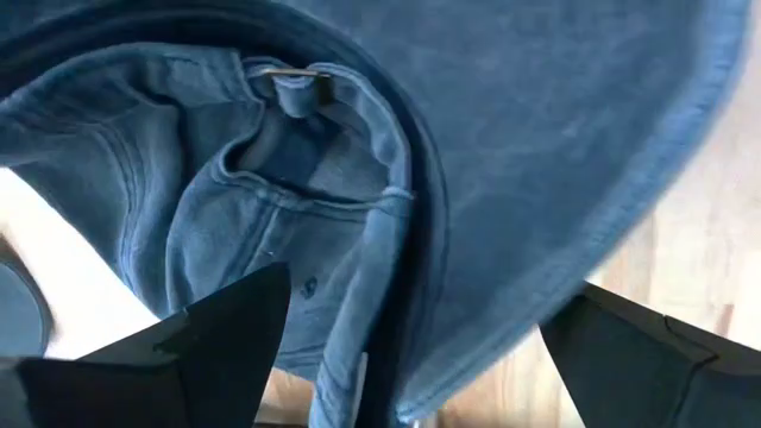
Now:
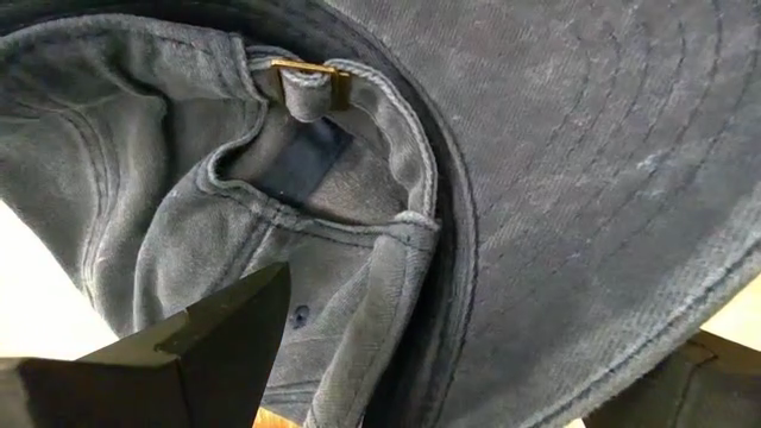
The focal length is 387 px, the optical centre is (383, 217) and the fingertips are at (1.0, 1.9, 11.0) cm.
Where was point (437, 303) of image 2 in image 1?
[418, 260]
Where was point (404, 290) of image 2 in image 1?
[391, 254]
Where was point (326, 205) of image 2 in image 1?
[322, 186]
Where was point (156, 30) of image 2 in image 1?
[167, 52]
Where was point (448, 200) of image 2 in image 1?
[422, 174]
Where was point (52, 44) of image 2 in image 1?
[85, 72]
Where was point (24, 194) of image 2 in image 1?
[66, 197]
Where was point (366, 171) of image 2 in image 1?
[355, 155]
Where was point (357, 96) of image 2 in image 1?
[339, 92]
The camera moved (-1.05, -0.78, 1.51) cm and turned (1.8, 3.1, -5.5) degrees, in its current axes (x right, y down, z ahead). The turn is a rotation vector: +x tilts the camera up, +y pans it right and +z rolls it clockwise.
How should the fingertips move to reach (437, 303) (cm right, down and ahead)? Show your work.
Match in image 1: (418, 260)
Lens distortion: small
Corrected for the turn = (418, 260) rotated by (-1.8, -3.1, 5.5) degrees = (392, 274)
Disparity in x = 392 - 437 = -45 px
Pixels from centre = 392 - 383 = 9 px
Depth = (focal length * move right - pixels from centre * move ahead) / disparity = (387 * (-1.05) - 9 * 1.51) / (-45) = (-406.35 - 13.59) / (-45) = -419.94 / (-45) = 9.3 cm
Right of the camera = (x - centre x) * depth / focal length = (437 - 383) * 9.3 / 387 = 1.3 cm
Down from the camera = (y - centre y) * depth / focal length = (303 - 217) * 9.3 / 387 = 2.1 cm
Offset = (right, down, depth) - fingertips = (1.3, 2.1, 9.3) - (1.0, 1.9, 11.0) = (0.3, 0.2, -1.7) cm
Between the fingers? yes
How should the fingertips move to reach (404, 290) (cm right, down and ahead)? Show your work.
Match in image 1: (391, 254)
Lens distortion: small
Corrected for the turn = (391, 254) rotated by (-1.8, -3.1, 5.5) degrees = (366, 266)
Disparity in x = 366 - 404 = -38 px
Pixels from centre = 366 - 383 = -17 px
Depth = (focal length * move right - pixels from centre * move ahead) / disparity = (387 * (-1.05) - (-17) * 1.51) / (-38) = (-406.35 - (-25.67)) / (-38) = -380.68 / (-38) = 10.0 cm
Right of the camera = (x - centre x) * depth / focal length = (404 - 383) * 10.0 / 387 = 0.5 cm
Down from the camera = (y - centre y) * depth / focal length = (290 - 217) * 10.0 / 387 = 1.9 cm
Offset = (right, down, depth) - fingertips = (0.5, 1.9, 10.0) - (1.0, 1.9, 11.0) = (-0.5, 0.0, -1.0) cm
Between the fingers? yes
